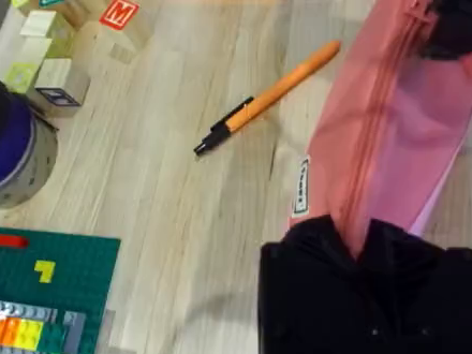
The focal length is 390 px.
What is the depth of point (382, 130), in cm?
18.8
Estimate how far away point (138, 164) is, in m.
0.32
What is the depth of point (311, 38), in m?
0.33
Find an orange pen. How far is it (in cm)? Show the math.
Pixel: (254, 105)
Opposite edges: (194, 150), (340, 42)
Span in pixels = √((340 - 194)² + (150 - 42)²) = 182 px
Actual span ≈ 14.4 cm
Depth = focal length · actual span / span in pixels = 390 · 14.4 / 182 = 30.9 cm
